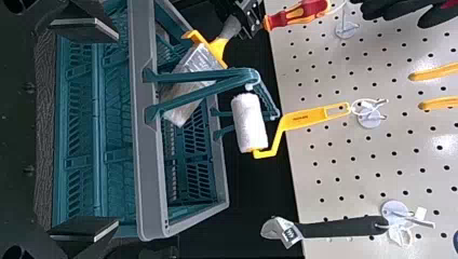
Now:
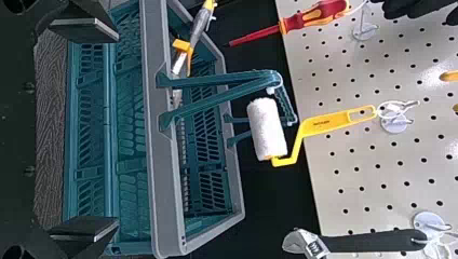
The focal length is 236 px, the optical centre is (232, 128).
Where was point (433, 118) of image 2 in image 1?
[404, 114]
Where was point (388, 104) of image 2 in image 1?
[361, 101]
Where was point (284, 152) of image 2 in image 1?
[265, 145]
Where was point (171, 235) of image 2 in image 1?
[155, 220]
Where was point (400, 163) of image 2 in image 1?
[373, 156]
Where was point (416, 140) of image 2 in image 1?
[388, 135]
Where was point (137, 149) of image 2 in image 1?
[124, 140]
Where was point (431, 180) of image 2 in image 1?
[399, 172]
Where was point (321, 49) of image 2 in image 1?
[305, 45]
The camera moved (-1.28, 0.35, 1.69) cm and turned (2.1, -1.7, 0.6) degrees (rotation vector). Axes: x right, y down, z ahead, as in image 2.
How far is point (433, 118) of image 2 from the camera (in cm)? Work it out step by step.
Match in image 1: (404, 114)
Lens distortion: small
Corrected for the turn = (404, 114) rotated by (-2.1, 1.7, -0.6) degrees = (415, 121)
Shift in x = 415 − 433 = -18 px
Pixels from centre = 415 − 232 = 183 px
Depth = (focal length × move right − pixels from centre × move ahead) ÷ shift = (236 × (-1.28) − 183 × 1.69) ÷ (-18) = (-302.08 − 309.27) ÷ (-18) = -611.35 ÷ (-18) = 34.0 cm
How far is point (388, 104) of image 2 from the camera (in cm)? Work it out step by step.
Match in image 1: (361, 101)
Lens distortion: small
Corrected for the turn = (361, 101) rotated by (-2.1, 1.7, -0.6) degrees = (370, 108)
Shift in x = 370 − 388 = -18 px
Pixels from centre = 370 − 232 = 138 px
Depth = (focal length × move right − pixels from centre × move ahead) ÷ shift = (236 × (-1.28) − 138 × 1.69) ÷ (-18) = (-302.08 − 233.22) ÷ (-18) = -535.3 ÷ (-18) = 29.7 cm
